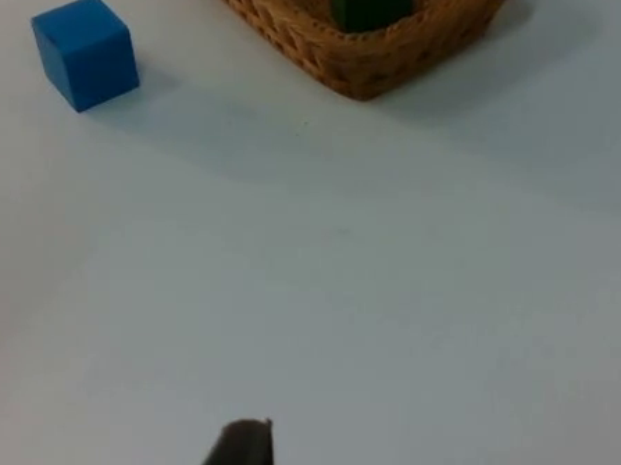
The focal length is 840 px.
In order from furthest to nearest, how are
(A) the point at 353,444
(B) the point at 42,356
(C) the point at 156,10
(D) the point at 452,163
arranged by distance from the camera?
(C) the point at 156,10
(D) the point at 452,163
(B) the point at 42,356
(A) the point at 353,444

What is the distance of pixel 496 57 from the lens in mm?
624

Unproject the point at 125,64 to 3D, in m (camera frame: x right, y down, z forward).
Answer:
(-0.127, -0.115, 0.584)

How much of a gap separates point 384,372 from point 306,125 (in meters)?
0.200

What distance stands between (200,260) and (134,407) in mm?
102

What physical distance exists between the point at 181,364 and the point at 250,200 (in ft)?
0.410

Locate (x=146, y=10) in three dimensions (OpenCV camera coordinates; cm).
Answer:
(-12.7, -17.3, 66.4)

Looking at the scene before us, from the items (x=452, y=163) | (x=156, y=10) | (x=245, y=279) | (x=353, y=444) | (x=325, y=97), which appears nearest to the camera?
(x=353, y=444)

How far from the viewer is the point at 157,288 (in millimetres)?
485

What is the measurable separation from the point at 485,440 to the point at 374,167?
0.657ft

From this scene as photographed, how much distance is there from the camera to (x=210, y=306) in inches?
18.76

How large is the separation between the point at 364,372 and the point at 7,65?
14.11 inches

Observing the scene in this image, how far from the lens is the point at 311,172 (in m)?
0.547

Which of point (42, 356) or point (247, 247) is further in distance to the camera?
point (247, 247)

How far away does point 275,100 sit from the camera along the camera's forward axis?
0.593m

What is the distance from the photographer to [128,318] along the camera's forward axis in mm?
471

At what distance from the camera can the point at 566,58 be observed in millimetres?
623

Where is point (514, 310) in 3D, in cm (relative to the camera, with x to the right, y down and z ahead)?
(11.4, 4.4, 47.5)

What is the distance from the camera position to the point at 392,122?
57.8 cm

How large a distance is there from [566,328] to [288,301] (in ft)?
0.505

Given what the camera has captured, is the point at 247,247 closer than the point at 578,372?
No

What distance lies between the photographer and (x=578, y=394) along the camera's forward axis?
438mm

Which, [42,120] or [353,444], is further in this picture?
[42,120]
